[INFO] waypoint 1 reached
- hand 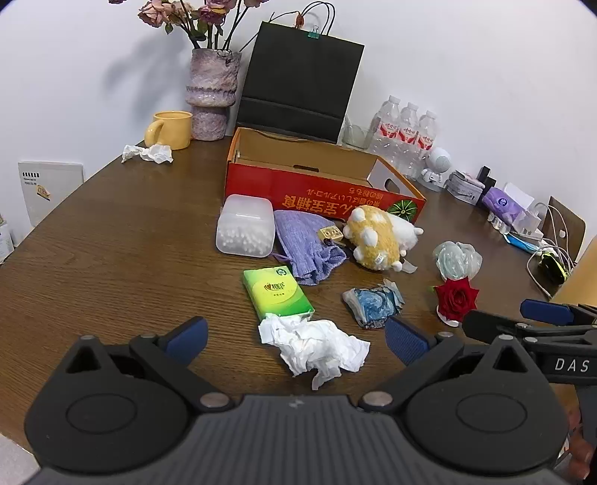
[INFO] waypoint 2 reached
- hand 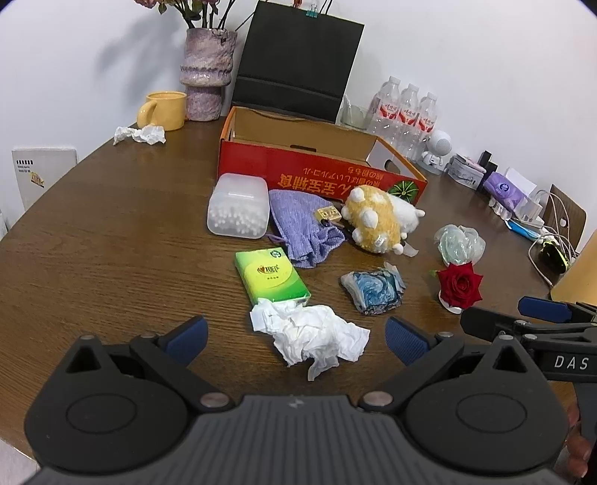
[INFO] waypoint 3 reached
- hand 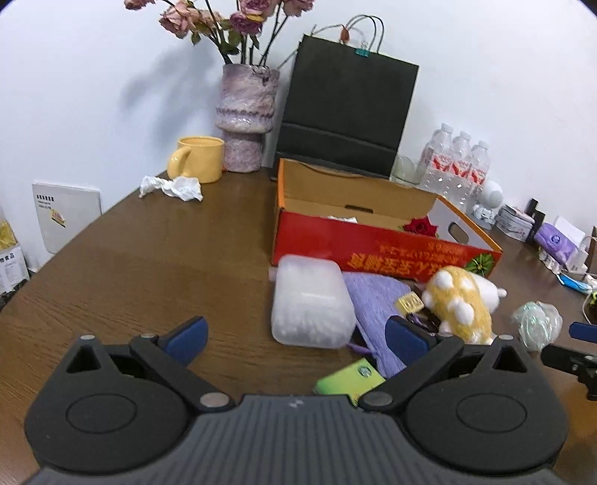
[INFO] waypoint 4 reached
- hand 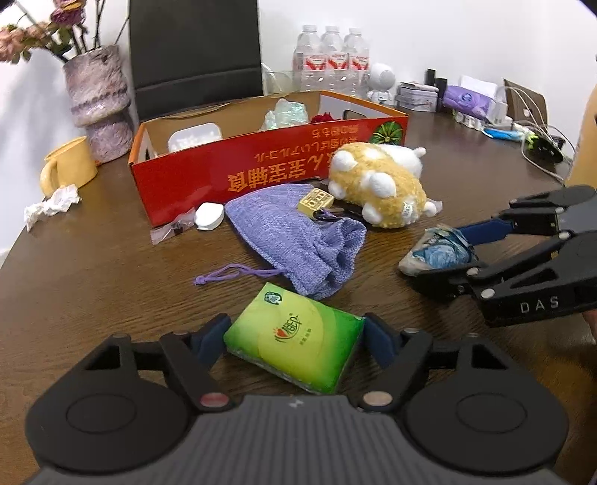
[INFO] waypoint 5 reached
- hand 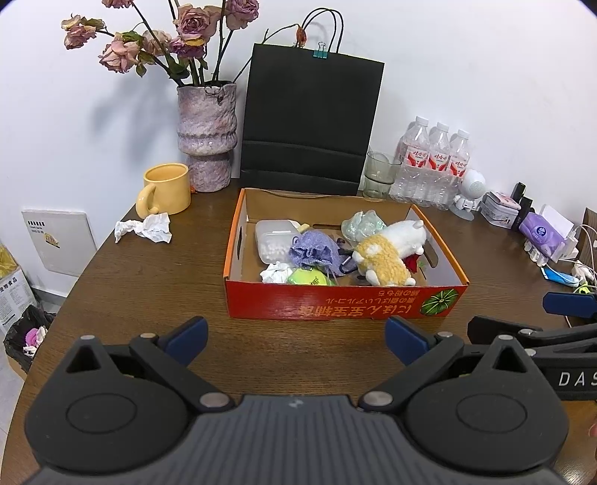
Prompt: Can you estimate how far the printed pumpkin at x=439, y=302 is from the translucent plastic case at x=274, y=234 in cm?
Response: 25.4 cm

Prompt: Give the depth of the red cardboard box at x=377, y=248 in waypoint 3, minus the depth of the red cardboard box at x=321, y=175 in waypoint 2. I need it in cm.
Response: -8.1 cm

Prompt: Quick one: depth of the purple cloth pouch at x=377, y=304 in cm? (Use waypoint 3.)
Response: 24.9 cm

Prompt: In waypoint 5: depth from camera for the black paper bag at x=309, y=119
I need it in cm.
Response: 50.1 cm

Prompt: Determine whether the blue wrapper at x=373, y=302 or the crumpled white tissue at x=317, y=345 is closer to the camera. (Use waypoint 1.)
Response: the crumpled white tissue

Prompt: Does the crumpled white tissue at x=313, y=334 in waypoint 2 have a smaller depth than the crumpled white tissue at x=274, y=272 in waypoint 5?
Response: yes

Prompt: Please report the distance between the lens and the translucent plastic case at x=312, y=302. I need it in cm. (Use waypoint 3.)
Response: 21.1 cm

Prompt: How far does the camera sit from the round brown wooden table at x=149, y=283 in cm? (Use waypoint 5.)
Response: 36.8 cm

